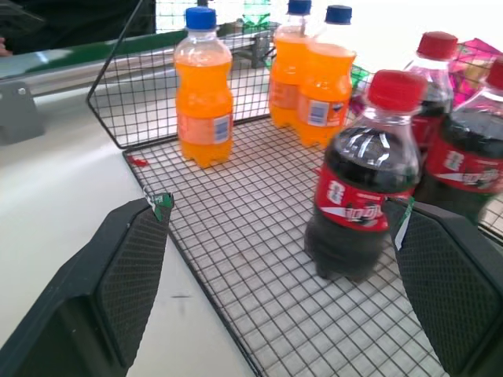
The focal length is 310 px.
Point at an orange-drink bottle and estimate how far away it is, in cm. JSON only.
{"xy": [203, 59], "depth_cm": 29.2}
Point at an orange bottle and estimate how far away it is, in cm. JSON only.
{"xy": [287, 71], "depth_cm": 39.3}
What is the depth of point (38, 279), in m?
0.232
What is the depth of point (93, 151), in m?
0.371
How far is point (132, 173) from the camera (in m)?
0.342
